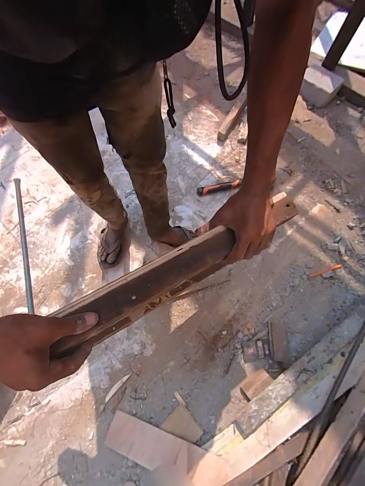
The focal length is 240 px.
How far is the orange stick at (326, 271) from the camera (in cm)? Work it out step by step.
Endpoints: (308, 276), (341, 264)
Actual span ~ 15.0 cm
Span in the image = sqrt((341 - 308)**2 + (276 - 264)**2) = 35 px
Depth = focal length * actual span / span in the image = 240 * 15.0 / 35 = 102.9 cm
